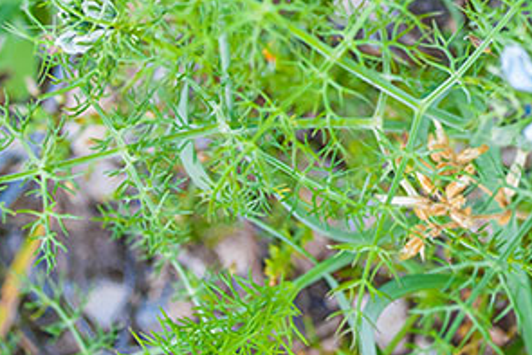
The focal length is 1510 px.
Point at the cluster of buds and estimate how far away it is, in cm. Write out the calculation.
Location: (446, 193)
Endpoints: (417, 256), (466, 148)
Size in pixels = √((466 − 417)² + (256 − 148)²) = 119 px
Actual size ≈ 2.5 cm
Depth = focal length × actual size / size in pixels = 1510 × 2.5 / 119 = 31.7 cm
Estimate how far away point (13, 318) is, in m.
0.46
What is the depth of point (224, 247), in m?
0.44
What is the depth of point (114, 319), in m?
0.46
